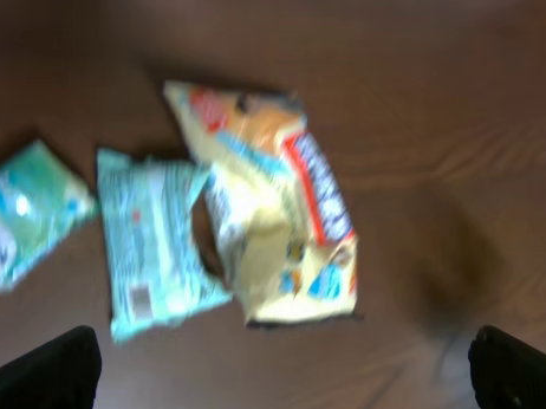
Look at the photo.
How wide is the yellowish wrapper from the gripper's point of view in centimeters? Just the number.
9.6
Of the two, the teal packet at 4,224 and the yellowish wrapper, which one is farther back?
yellowish wrapper
Let me know the length of the yellowish wrapper. (Unit: centimeters) Just the number.
16.4
